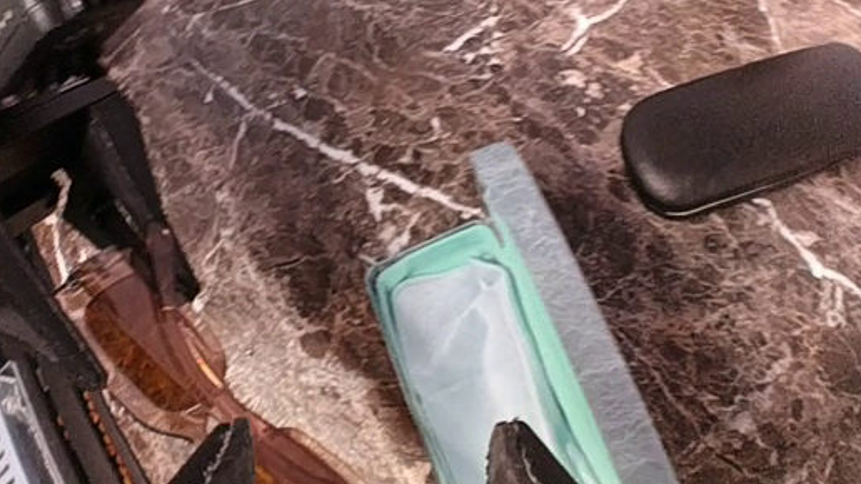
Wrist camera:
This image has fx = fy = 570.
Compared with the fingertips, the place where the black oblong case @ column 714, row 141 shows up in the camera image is higher.
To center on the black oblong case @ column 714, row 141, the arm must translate right.
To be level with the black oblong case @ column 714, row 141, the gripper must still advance 15.0 centimeters.
